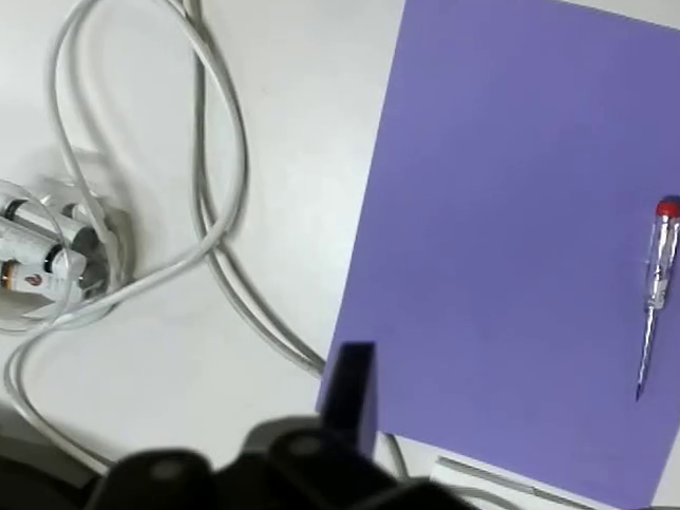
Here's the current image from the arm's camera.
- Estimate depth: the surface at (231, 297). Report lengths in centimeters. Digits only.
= 61.2
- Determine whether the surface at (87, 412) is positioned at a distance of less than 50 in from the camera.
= yes
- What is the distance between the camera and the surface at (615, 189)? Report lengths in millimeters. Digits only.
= 497
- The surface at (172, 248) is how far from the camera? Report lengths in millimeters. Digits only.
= 628
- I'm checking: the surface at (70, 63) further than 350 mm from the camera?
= yes
